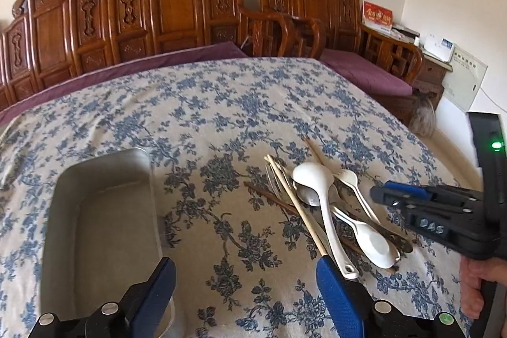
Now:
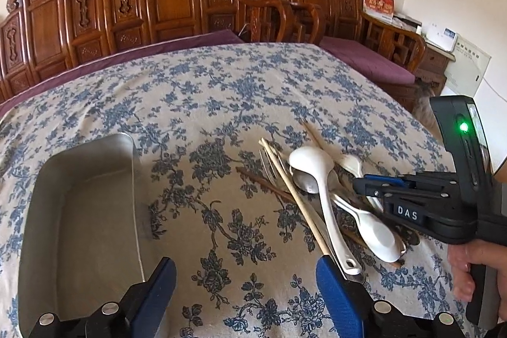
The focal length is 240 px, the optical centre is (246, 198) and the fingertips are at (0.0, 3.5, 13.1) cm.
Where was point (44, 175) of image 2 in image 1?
[60, 185]
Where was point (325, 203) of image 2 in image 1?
[326, 215]
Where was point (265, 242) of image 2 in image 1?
[272, 250]
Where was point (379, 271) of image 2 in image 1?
[375, 277]
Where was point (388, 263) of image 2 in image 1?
[384, 269]
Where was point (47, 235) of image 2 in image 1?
[64, 244]
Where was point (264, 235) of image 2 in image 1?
[271, 244]
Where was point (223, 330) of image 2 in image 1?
[235, 329]
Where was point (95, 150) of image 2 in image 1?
[110, 163]
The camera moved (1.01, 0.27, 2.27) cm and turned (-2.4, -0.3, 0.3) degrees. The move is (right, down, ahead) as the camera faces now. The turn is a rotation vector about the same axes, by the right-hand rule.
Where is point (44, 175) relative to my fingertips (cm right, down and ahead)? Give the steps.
Same point in image 1: (60, 185)
Lens distortion: too large to triangulate
Depth by eye ≈ 19.5 cm
Right of the camera ≈ -22.6 cm
Down from the camera ≈ -2.6 cm
Offset = (right, down, depth) - fingertips = (-22.6, -2.6, 19.5) - (0.0, 3.5, 13.1) = (-22.6, -6.1, 6.4) cm
If I closed now, would that point be between the fingertips? no
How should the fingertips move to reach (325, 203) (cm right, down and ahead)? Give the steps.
Same point in image 1: (326, 215)
Lens distortion: small
Without the rotation = (326, 215) rotated by (2.4, 0.3, -0.3) degrees = (327, 205)
Disparity in x = 327 - 325 = 2 px, too small to triangulate
Depth by eye ≈ 23.0 cm
Right of the camera ≈ 7.9 cm
Down from the camera ≈ 0.5 cm
Offset = (right, down, depth) - fingertips = (7.9, 0.5, 23.0) - (0.0, 3.5, 13.1) = (7.9, -3.0, 9.9) cm
If I closed now, would that point be between the fingertips? no
